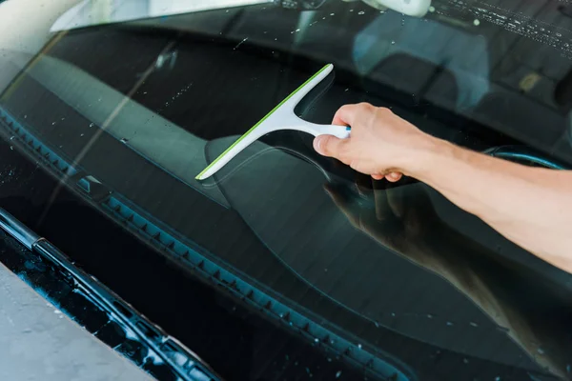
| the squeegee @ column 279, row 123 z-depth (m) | 1.12 |
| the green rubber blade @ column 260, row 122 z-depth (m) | 1.12 |
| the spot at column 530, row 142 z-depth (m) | 1.09 |
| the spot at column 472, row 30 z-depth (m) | 1.21 |
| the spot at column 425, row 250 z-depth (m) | 0.99 |
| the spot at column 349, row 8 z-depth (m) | 1.26 |
